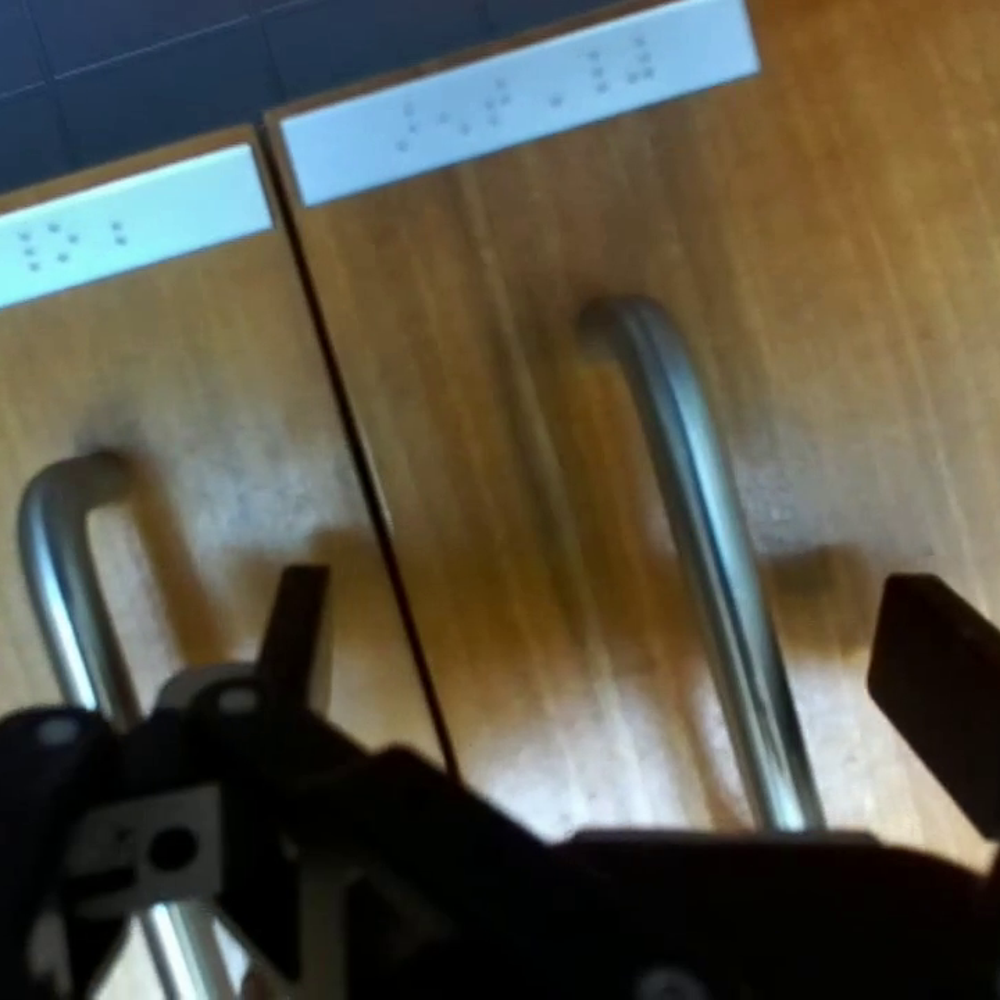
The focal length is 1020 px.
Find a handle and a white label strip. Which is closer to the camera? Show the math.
Handle: pixel (625, 324), depth ≈ 14.1 cm
White label strip: pixel (188, 206), depth ≈ 17.4 cm
Compare the depths: 14.1 < 17.4
Closer: handle
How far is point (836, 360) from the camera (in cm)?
16.5
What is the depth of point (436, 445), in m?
0.170
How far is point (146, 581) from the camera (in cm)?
17.7
